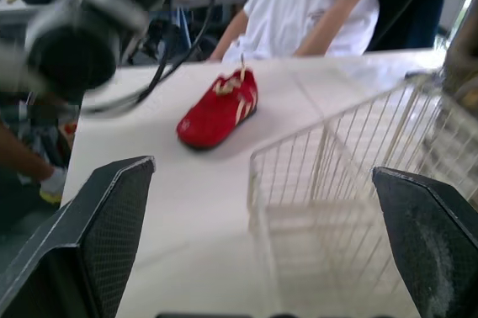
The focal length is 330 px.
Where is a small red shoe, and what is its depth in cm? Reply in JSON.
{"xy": [229, 102], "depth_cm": 47.6}
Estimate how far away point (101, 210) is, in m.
0.07
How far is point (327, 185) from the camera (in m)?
0.36
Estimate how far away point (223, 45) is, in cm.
97.1
